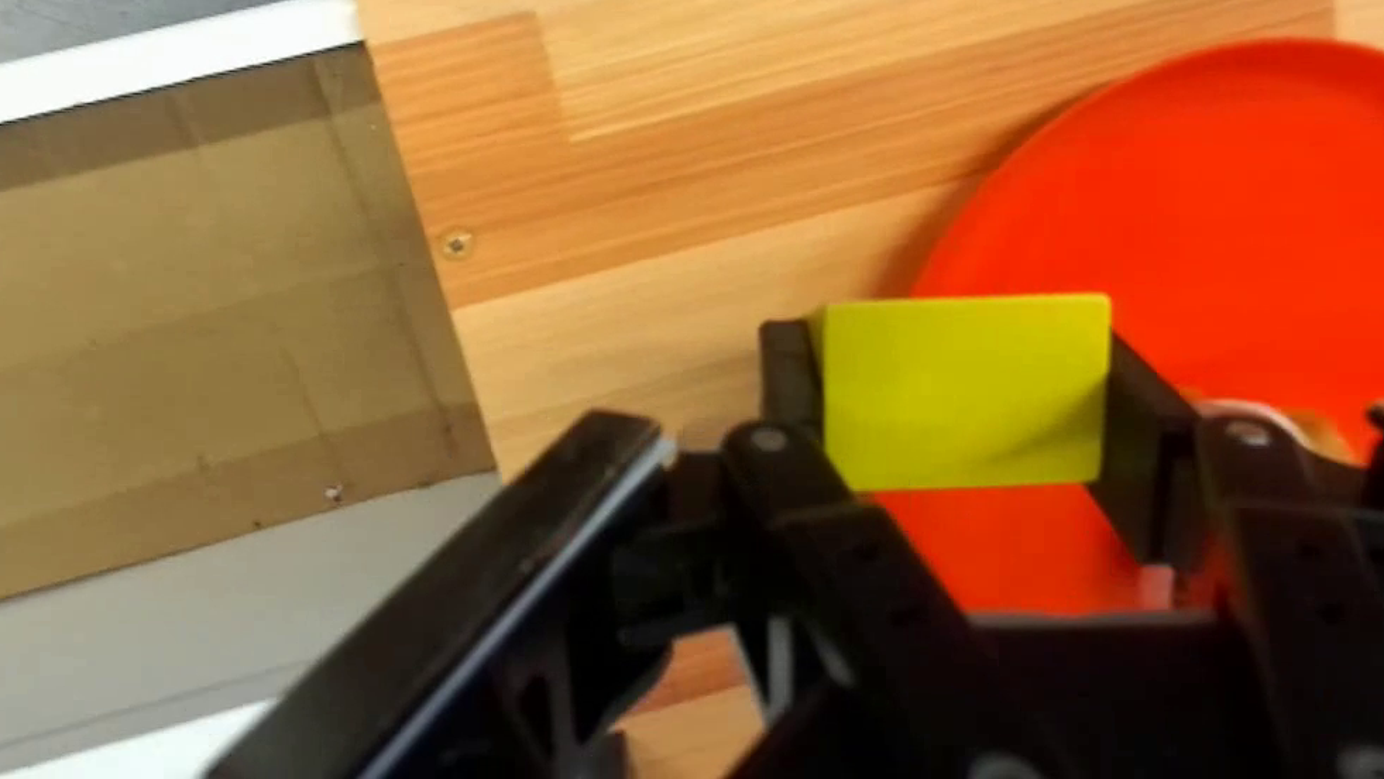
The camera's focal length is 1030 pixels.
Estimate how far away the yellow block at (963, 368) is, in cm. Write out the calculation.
Actual size ≈ 2.8 cm
Opposite edges: (961, 298), (968, 489)
Apparent size = √((968 - 961)² + (489 - 298)²) = 191 px
Depth = focal length × actual size / apparent size = 1030 × 2.8 / 191 = 15.1 cm
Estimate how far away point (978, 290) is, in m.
0.254
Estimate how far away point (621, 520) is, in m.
0.109
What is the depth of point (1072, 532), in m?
0.278
